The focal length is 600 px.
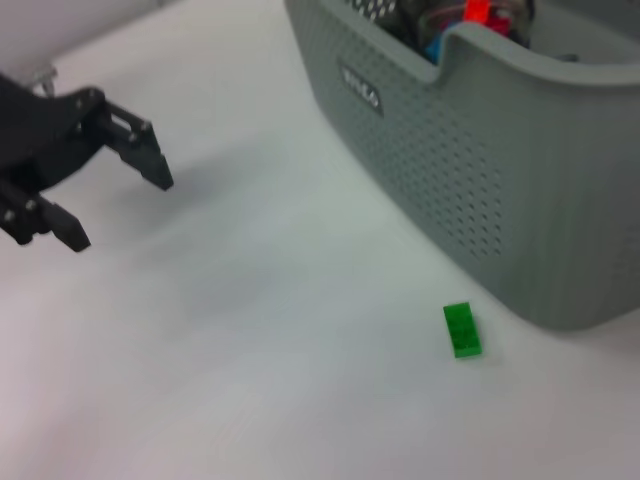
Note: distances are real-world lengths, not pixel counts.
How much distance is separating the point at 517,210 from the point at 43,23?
66.4cm

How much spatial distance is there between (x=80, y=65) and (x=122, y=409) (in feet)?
1.382

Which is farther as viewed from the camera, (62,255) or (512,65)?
(62,255)

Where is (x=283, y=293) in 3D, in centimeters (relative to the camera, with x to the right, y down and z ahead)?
(-3.0, 3.6, 41.8)

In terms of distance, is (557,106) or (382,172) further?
(382,172)

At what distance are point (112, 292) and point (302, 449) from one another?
0.194 meters

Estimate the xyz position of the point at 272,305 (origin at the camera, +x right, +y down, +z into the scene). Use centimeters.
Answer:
(-3.7, 4.4, 41.4)

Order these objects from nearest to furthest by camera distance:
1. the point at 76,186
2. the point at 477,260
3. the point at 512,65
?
the point at 512,65, the point at 477,260, the point at 76,186

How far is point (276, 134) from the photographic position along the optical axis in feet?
1.713

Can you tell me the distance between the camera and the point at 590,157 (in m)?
0.244

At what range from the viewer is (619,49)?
0.499m

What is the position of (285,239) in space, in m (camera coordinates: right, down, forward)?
(-0.030, -0.001, 0.447)

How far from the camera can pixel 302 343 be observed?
1.282 feet

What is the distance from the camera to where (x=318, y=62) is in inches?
17.64

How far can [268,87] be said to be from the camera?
565 millimetres

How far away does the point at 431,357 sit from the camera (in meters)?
0.366

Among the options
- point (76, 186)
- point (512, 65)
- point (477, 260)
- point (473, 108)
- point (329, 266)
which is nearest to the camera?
point (512, 65)

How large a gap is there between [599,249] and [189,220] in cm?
30.6

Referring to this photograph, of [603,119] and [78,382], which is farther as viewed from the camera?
[78,382]

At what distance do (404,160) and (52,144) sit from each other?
0.213 meters

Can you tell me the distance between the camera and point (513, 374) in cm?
34.8

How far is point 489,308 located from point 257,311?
6.01 inches

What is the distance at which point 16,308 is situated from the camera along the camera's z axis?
1.500ft
